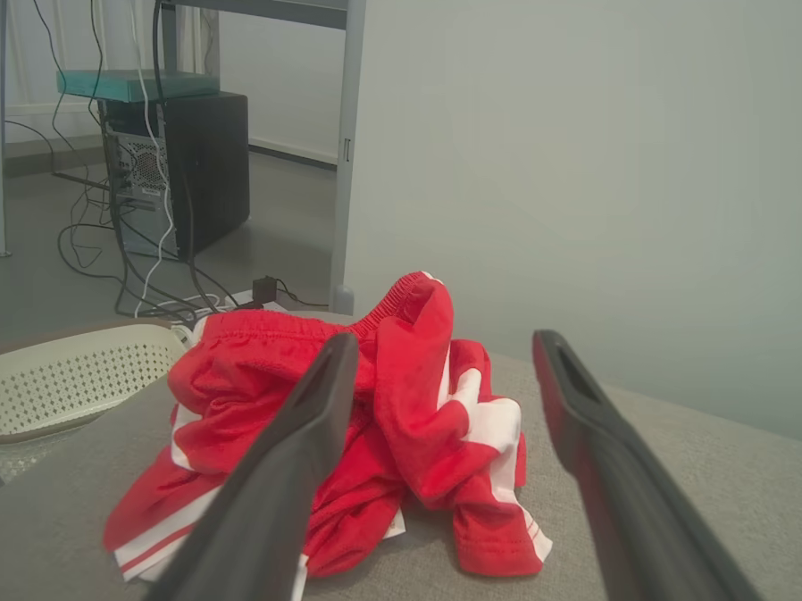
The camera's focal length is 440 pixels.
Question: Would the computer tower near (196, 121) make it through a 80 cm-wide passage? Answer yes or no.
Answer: yes

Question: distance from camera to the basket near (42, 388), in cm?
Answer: 73.7 cm

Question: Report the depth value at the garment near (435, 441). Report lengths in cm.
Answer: 22.1 cm

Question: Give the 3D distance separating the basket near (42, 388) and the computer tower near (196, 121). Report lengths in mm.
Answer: 835 mm

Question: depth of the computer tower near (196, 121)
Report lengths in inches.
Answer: 48.3 in

